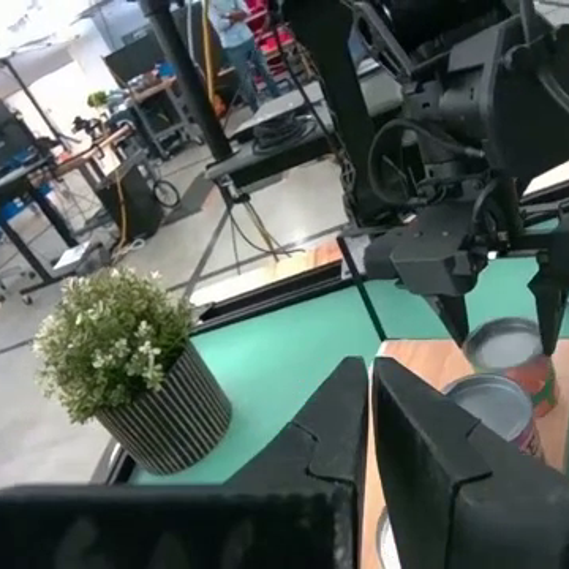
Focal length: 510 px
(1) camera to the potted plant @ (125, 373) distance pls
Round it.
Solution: 51 cm
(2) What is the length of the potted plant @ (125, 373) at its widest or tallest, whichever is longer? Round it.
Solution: 23 cm
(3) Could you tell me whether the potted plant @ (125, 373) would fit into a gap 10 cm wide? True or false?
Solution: false
